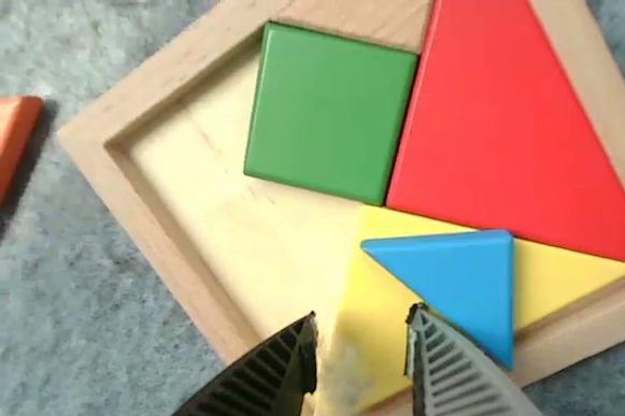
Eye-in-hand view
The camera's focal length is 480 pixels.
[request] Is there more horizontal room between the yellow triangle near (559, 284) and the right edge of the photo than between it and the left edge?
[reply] no
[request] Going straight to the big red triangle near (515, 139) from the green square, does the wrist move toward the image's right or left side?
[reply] right
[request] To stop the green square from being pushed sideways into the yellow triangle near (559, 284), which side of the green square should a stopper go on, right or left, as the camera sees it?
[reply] right
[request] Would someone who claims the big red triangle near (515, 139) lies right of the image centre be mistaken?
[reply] no
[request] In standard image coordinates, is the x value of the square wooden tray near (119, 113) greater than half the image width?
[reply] no
